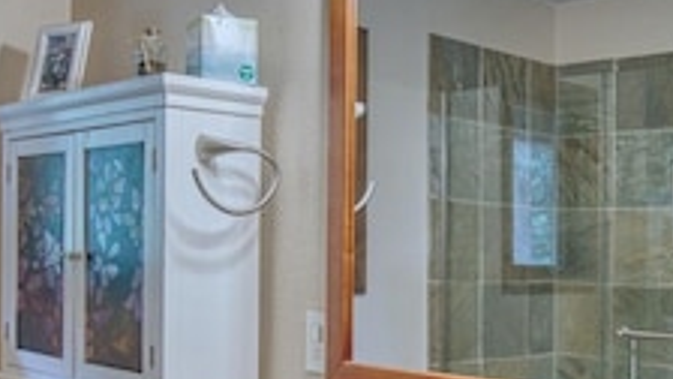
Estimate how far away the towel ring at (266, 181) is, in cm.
183.3
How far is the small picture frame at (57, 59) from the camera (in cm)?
219.5
